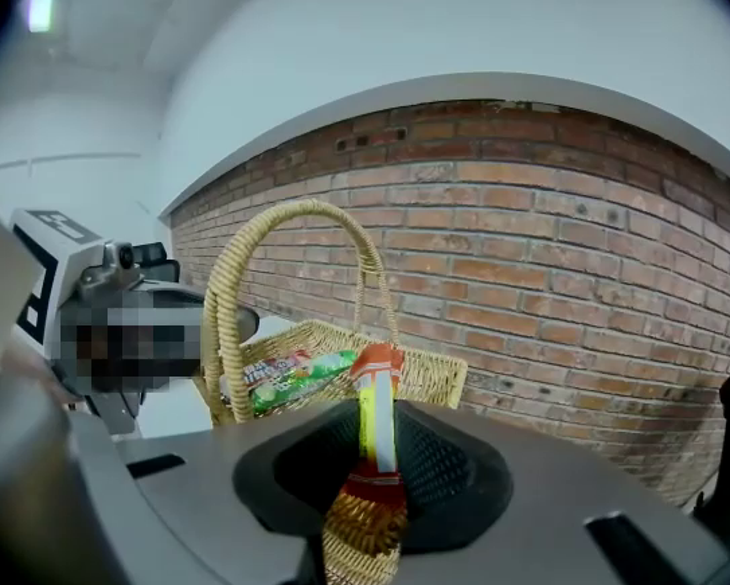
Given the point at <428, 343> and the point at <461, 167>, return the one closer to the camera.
point at <461, 167>
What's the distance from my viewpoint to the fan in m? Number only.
fan not visible
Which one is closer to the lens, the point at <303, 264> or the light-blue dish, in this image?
not in frame
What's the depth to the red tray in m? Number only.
not in view
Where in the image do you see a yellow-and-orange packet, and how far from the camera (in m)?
<374, 409>, 0.103 metres
